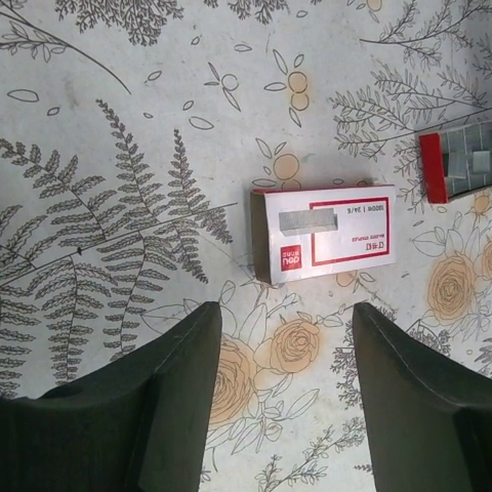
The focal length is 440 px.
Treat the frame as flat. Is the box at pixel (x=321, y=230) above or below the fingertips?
above
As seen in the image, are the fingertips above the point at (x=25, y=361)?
yes
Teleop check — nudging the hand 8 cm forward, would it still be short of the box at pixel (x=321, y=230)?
no
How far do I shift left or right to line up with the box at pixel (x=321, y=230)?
right 1.3 cm
